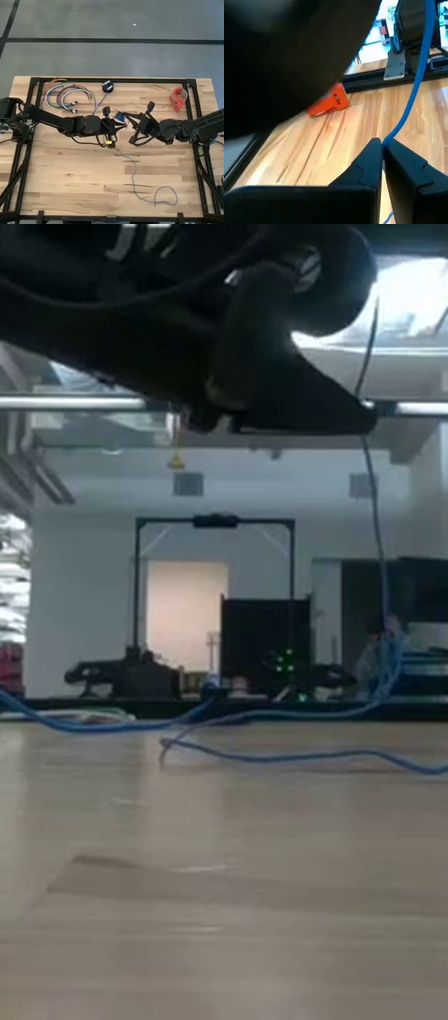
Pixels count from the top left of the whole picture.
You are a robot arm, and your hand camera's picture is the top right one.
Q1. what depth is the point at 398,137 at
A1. 13.6in

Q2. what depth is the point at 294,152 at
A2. 16.5in

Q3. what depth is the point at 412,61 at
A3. 17.2in

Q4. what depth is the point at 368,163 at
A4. 2.9in

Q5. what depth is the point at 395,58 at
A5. 21.2in

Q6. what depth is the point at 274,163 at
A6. 16.3in

